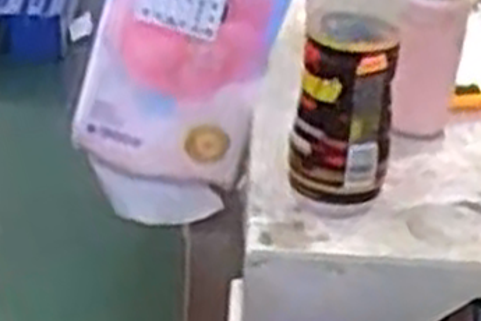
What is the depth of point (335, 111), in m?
0.85
